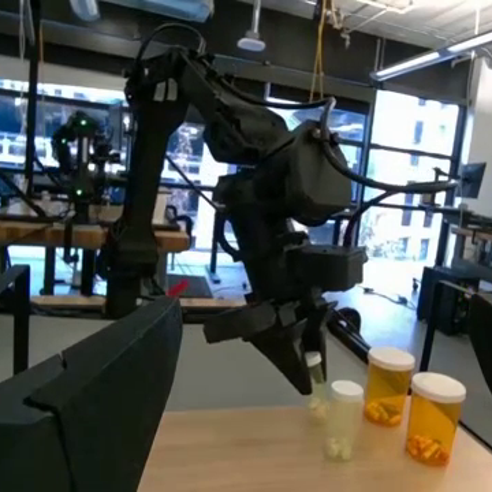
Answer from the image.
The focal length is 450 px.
From the camera's view, the white cap seen at (440, 388) is located, with respect to the hand, on the right.
Best lateral move for the gripper to line up with the yellow medicine bottle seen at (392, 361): right.
